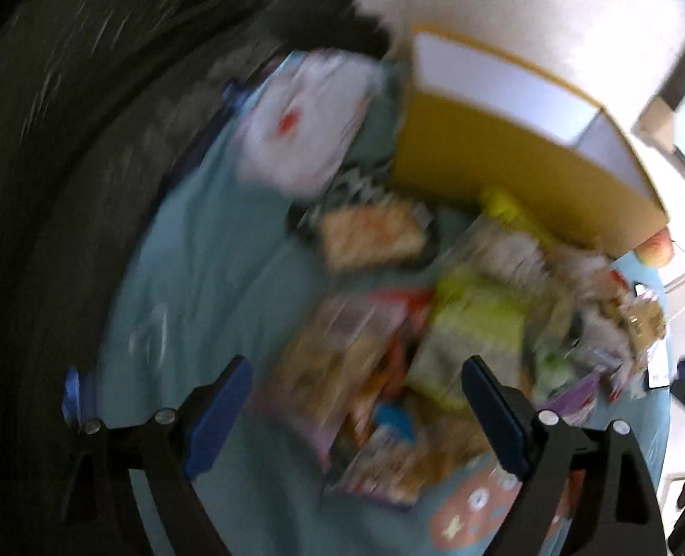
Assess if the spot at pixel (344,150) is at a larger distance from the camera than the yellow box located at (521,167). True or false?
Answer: True
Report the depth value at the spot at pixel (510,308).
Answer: 19.1cm
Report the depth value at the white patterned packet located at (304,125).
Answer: 22.8cm
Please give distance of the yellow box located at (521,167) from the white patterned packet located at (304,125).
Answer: 18.6cm
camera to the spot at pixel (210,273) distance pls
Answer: 22.4cm
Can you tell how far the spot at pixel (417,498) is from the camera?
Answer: 15.3cm
